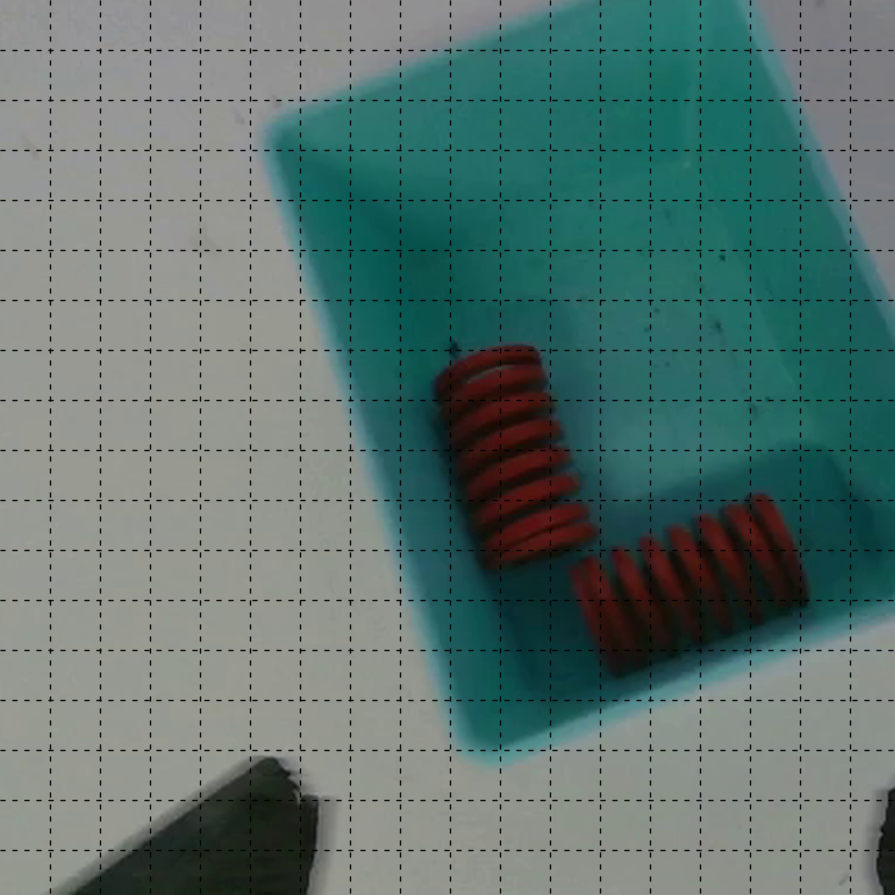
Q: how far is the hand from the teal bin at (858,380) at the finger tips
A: Distance from the claw tips to the teal bin at (858,380) is estimated at 13.4 centimetres.
